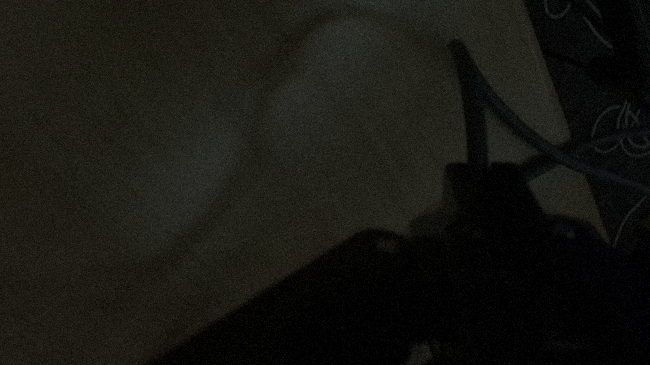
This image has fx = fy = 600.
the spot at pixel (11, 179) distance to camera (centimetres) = 19.7
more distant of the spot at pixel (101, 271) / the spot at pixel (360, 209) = spot at pixel (360, 209)
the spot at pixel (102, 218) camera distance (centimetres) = 21.3
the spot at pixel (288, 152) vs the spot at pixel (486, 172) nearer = spot at pixel (486, 172)
